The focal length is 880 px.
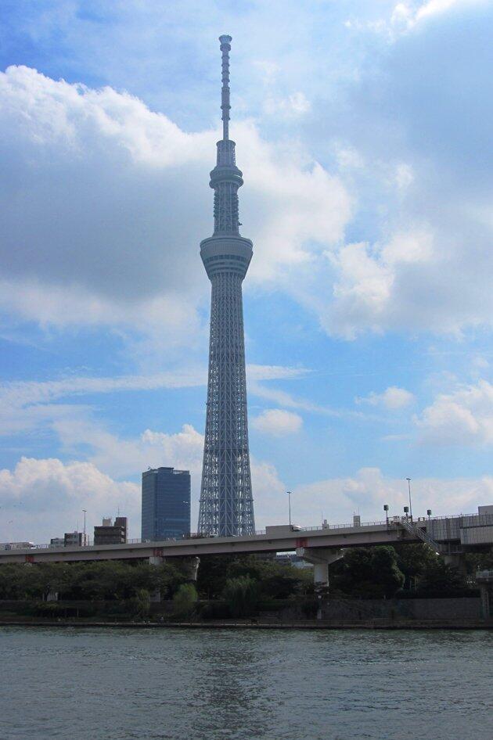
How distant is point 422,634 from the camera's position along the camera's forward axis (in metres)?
72.4

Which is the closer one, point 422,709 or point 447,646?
point 422,709

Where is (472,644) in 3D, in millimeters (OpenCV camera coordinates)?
(16059, 19566, 62812)

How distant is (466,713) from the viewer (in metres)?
37.9

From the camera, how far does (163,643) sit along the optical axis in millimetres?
70625

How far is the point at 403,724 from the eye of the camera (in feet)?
118

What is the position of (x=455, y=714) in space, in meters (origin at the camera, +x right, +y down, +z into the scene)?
(8.91, 14.72, 37.72)

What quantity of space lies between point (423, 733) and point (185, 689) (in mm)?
15197

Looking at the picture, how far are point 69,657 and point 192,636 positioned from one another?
17.9m

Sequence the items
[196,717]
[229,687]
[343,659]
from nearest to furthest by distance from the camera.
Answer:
[196,717] < [229,687] < [343,659]

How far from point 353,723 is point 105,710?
38.2 feet

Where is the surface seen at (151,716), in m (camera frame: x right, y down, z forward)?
(-4.17, 15.18, 38.72)

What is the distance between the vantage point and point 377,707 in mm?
39562

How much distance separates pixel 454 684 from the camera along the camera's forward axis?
45.1m

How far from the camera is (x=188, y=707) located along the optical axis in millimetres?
40562

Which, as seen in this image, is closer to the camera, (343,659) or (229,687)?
(229,687)

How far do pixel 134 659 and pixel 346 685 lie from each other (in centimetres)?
1888

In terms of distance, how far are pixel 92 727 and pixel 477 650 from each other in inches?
1238

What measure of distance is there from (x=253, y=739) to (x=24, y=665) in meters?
28.8

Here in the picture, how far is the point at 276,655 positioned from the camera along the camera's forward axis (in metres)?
59.3

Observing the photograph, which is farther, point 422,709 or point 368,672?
point 368,672

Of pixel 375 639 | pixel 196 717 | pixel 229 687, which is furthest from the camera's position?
pixel 375 639

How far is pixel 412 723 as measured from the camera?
3625 cm
